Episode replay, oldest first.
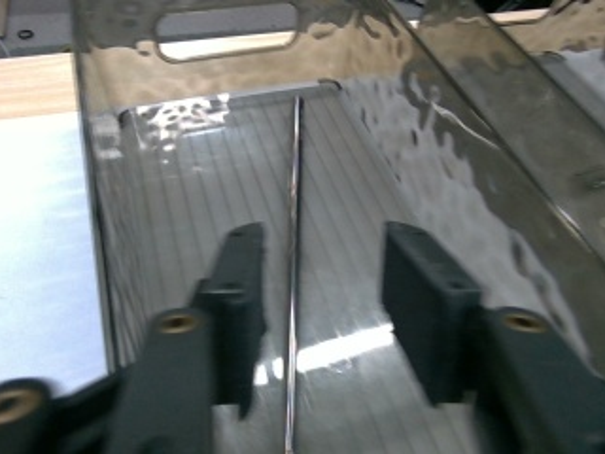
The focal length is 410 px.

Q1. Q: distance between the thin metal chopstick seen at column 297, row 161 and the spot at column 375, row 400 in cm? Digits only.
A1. 13.6

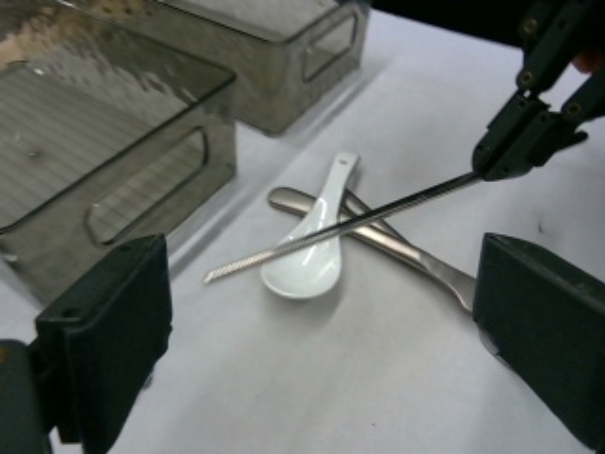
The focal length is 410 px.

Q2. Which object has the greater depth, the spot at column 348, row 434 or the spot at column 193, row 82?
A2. spot at column 193, row 82

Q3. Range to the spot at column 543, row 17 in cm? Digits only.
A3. 17.9

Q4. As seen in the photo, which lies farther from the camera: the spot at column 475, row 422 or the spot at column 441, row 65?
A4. spot at column 441, row 65

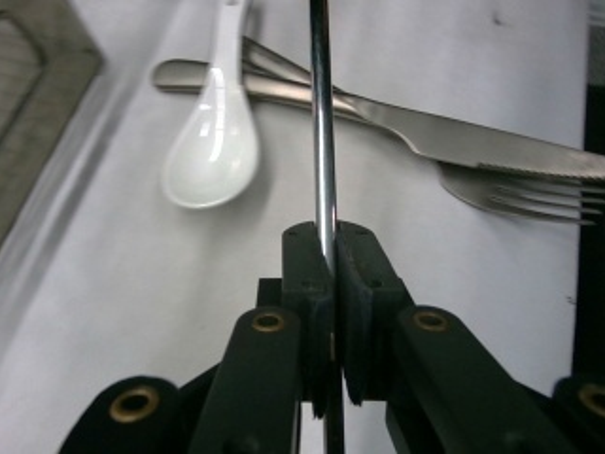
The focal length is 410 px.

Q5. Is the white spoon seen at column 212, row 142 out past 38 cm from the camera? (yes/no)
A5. No.

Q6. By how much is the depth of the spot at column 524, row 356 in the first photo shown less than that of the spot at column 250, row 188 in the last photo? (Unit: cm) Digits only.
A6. 12.9

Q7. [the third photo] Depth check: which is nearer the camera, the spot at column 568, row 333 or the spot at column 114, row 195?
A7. spot at column 568, row 333

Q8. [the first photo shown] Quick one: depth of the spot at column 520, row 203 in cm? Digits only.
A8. 16.1

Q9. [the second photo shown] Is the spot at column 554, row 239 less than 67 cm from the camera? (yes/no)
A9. Yes.

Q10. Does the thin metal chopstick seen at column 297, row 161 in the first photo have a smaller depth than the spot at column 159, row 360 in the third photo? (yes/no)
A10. No.

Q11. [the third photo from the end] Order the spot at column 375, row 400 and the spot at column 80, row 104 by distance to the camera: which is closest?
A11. spot at column 80, row 104

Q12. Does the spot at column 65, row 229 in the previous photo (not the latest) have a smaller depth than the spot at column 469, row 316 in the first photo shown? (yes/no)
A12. No.

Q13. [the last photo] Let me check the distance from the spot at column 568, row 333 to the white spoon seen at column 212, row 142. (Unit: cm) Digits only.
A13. 16.9

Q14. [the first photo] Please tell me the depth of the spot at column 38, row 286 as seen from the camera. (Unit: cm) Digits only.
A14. 18.3

